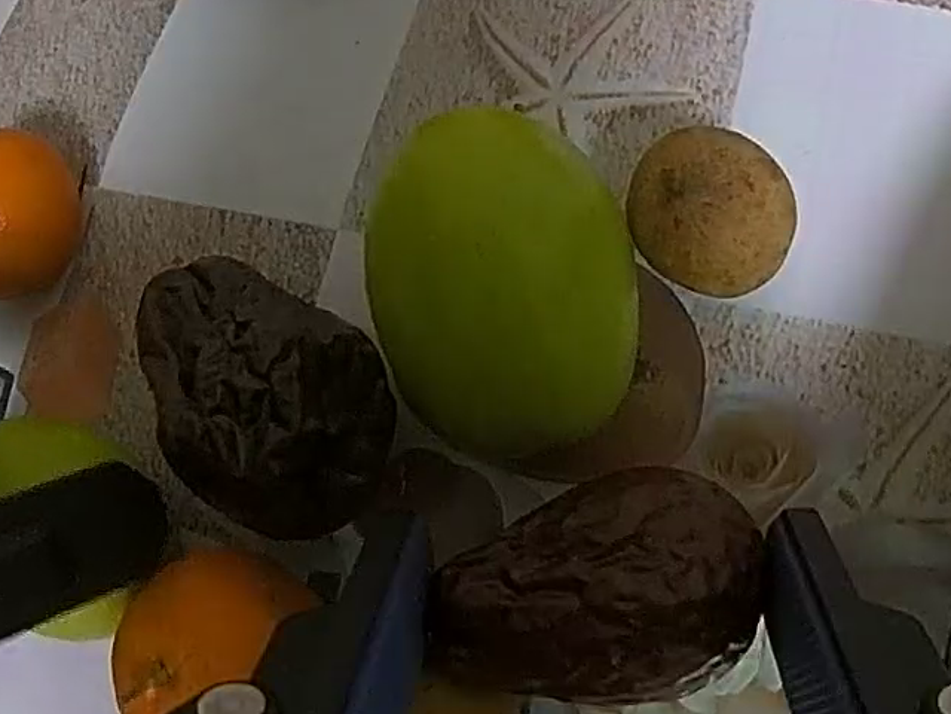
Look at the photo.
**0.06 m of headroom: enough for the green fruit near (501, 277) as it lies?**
yep

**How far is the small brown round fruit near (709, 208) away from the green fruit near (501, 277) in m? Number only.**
0.03

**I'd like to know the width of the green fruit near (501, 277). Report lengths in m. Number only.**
0.04

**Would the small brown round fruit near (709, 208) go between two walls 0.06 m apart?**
yep

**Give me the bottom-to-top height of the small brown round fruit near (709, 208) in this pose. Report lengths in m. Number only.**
0.02

